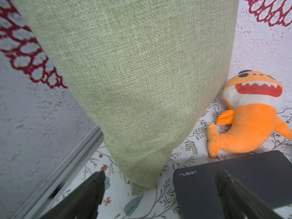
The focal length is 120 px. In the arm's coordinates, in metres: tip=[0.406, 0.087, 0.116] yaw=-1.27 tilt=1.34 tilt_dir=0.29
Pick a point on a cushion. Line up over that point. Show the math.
Cushion: at (130, 76)
Where the gripper would land: (161, 214)
Error right in the image: about -0.031 m
Error up in the image: about 0.059 m
Image right, in the arm's axes = (cos(yaw), sin(yaw)) = (cos(-1.27), sin(-1.27)) = (0.296, -0.955)
Image up, in the arm's axes = (-sin(yaw), cos(yaw)) = (0.955, 0.296)
Move = error right * image right + error up * image up = -0.031 * (0.296, -0.955) + 0.059 * (0.955, 0.296) = (0.047, 0.047) m
Target = tip + move = (0.406, 0.087) + (0.047, 0.047) = (0.453, 0.134) m
Length of the move = sqrt(0.047^2 + 0.047^2) = 0.066 m
Lined up to begin with (within 0.02 m)? 0.066 >= 0.02, so no
